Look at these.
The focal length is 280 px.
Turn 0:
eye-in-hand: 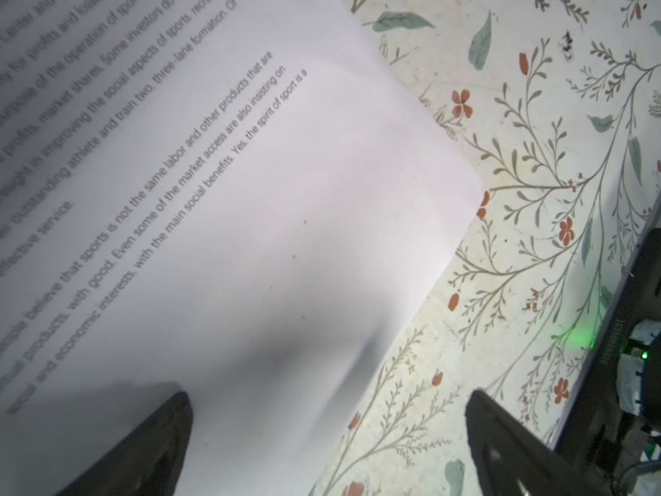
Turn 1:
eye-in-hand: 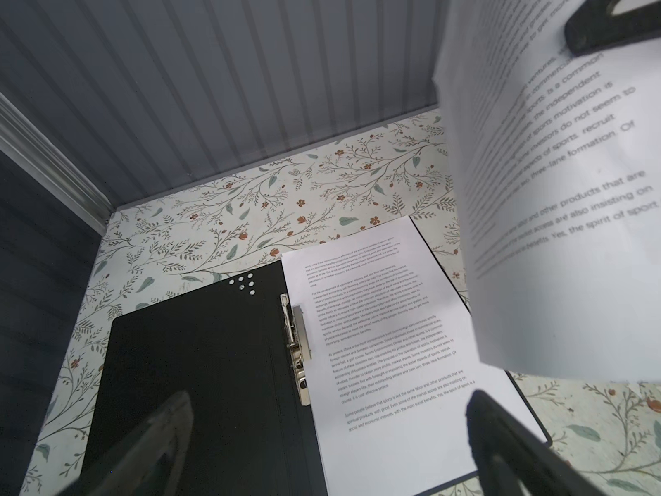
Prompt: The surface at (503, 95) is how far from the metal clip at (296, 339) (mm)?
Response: 308 millimeters

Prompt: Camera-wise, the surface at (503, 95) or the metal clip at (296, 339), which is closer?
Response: The surface at (503, 95)

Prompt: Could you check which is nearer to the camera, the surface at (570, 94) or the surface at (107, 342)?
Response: The surface at (570, 94)

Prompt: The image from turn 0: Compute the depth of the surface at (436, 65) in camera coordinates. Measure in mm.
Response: 136 millimeters

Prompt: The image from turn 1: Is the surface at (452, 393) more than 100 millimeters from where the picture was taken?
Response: Yes

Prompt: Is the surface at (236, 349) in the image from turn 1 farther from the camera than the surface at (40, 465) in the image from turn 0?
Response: Yes

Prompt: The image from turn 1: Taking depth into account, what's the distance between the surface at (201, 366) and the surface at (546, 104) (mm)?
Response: 410 millimeters

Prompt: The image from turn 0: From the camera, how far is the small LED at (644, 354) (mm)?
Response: 176 millimeters

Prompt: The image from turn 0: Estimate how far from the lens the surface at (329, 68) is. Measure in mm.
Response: 116 millimeters

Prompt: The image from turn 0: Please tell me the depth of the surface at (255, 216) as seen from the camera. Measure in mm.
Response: 105 millimeters

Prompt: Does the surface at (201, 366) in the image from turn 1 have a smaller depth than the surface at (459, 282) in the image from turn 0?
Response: No

